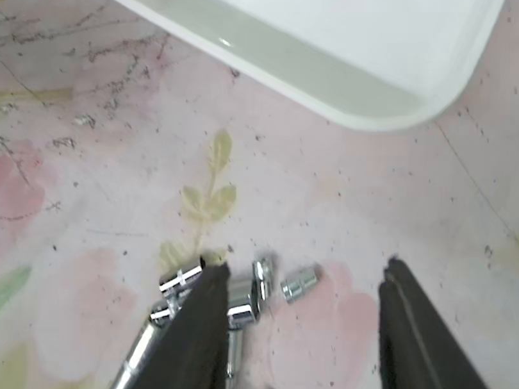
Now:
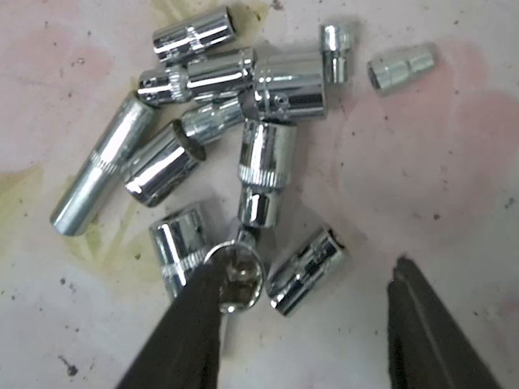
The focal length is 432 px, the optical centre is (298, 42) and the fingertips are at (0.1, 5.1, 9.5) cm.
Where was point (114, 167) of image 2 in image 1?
[137, 370]
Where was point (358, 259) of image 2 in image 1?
out of view
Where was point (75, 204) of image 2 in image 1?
out of view
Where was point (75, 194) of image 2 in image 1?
out of view
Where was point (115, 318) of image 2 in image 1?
out of view
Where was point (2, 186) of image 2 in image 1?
out of view
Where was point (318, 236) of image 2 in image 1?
out of view
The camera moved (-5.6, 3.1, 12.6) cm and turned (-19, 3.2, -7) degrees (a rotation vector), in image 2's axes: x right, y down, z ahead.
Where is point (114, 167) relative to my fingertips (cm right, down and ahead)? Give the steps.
Match in image 1: (137, 370)
Lens distortion: small
With the camera's turn undone = (137, 370) rotated by (19, -3.2, 7) degrees = (111, 170)
Parallax in x = 111 − 114 = -3 px, too small to triangulate
Depth by eye ≈ 13.7 cm
Right of the camera ≈ -5.8 cm
Down from the camera ≈ 3.7 cm
Offset = (right, down, depth) − fingertips = (-5.8, 3.7, 13.7) − (0.1, 5.1, 9.5) = (-5.9, -1.4, 4.2) cm
Between the fingers? no
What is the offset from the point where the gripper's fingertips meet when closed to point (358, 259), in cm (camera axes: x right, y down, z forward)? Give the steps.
Match in image 1: out of view, so can't triangulate
Depth by eye ≈ 13.8 cm
Right of the camera ≈ 1.9 cm
Down from the camera ≈ 6.5 cm
Offset = (right, down, depth) − fingertips = (1.9, 6.5, 13.8) − (0.1, 5.1, 9.5) = (1.8, 1.4, 4.3) cm
Between the fingers? no
